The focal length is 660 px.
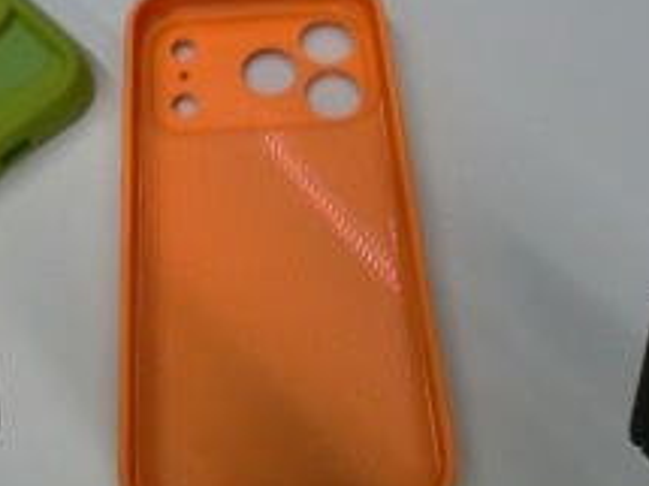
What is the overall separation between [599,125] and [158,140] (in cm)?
12.4

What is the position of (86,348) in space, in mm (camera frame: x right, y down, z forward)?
(-61, 27, 160)

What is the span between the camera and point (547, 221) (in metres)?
0.181

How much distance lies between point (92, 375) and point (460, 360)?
0.298 feet

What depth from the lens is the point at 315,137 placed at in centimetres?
18.8

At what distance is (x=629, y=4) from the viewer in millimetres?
214

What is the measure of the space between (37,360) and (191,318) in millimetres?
41

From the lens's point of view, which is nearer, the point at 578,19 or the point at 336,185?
the point at 336,185

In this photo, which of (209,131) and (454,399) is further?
(209,131)

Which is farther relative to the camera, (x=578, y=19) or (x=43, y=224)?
(x=578, y=19)

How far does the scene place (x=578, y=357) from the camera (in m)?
0.166

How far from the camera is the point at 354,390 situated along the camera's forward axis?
159 millimetres

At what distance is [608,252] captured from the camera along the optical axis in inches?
7.00

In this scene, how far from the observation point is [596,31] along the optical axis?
0.685 feet

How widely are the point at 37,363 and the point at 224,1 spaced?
0.401ft

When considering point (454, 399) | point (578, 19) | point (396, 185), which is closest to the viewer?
point (454, 399)

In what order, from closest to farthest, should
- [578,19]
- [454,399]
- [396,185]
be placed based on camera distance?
[454,399], [396,185], [578,19]

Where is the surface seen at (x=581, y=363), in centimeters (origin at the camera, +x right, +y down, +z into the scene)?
(6.1, 2.9, 16.5)

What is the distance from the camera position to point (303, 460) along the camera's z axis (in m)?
0.151

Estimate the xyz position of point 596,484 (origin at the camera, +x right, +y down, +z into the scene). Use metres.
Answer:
(0.060, 0.054, 0.153)

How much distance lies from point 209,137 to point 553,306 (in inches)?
4.01

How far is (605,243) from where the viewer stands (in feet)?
0.587
